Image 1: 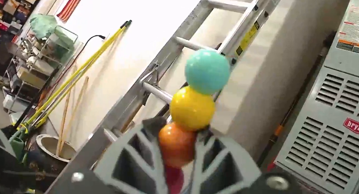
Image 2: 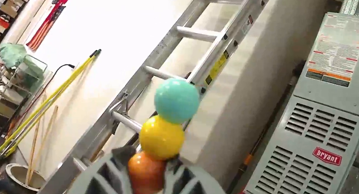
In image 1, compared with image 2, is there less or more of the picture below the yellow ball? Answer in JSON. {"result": "more"}
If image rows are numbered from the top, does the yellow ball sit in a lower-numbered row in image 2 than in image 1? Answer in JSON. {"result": "no"}
